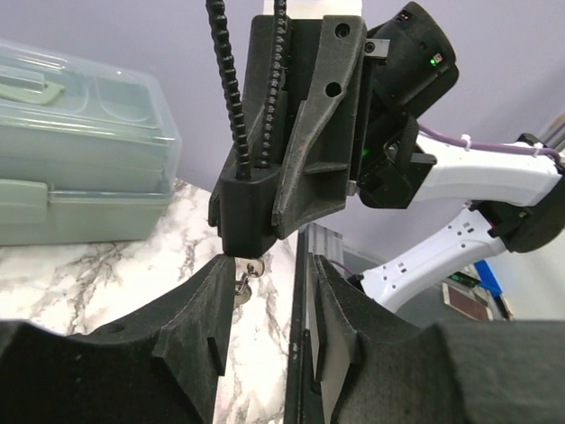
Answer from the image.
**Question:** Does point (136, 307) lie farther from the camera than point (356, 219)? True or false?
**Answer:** false

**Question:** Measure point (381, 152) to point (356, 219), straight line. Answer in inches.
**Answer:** about 21.9 inches

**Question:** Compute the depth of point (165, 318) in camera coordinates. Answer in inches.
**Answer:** about 3.1 inches

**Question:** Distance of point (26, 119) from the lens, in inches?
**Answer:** about 15.3 inches

